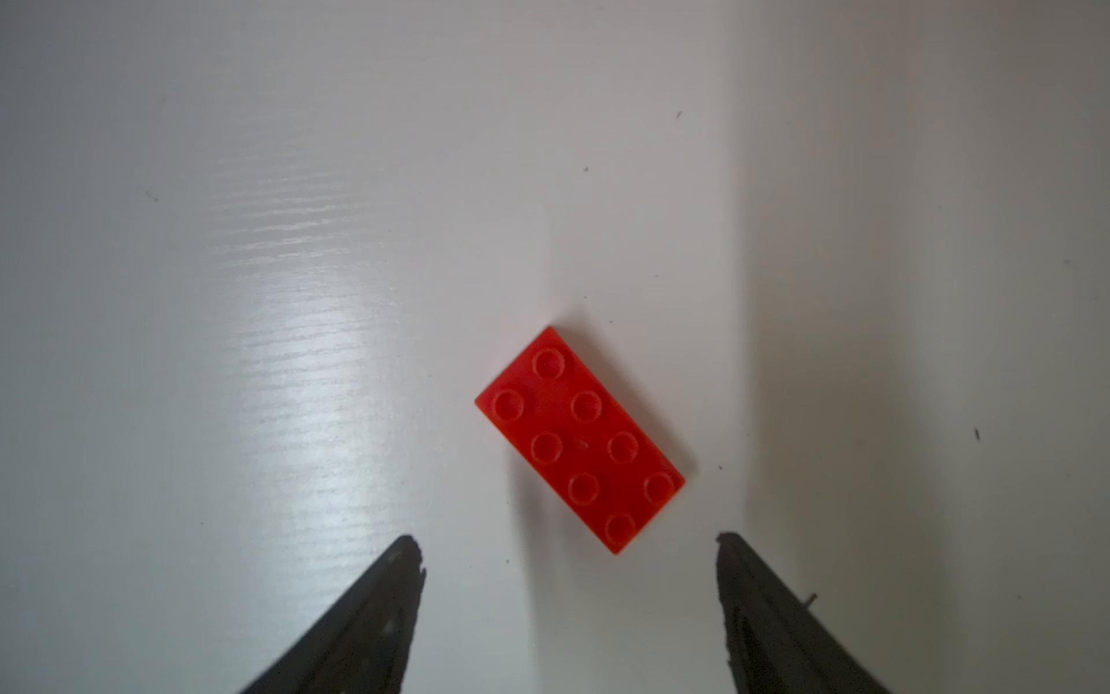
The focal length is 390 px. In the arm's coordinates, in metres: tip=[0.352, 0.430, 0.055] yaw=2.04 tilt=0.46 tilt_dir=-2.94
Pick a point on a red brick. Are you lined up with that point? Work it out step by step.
Red brick: pixel (580, 438)
Going straight down, the gripper lands at: (547, 492)
Offset right in the picture ≈ 0.008 m
Offset up in the picture ≈ 0.023 m
Picture right, in the arm's axes = (cos(yaw), sin(yaw)) = (cos(2.04), sin(2.04)) = (-0.452, 0.892)
Picture up, in the arm's axes = (-sin(yaw), cos(yaw)) = (-0.892, -0.452)
Move = offset right × picture right + offset up × picture up = 0.008 × (-0.452, 0.892) + 0.023 × (-0.892, -0.452) = (-0.024, -0.003) m
Goal = tip + move = (0.352, 0.430) + (-0.024, -0.003) = (0.328, 0.427) m
Length of the move = √((-0.024)² + (-0.003)²) = 0.024 m
Lined up (within 0.02 m)? 0.024 ≥ 0.02, so no
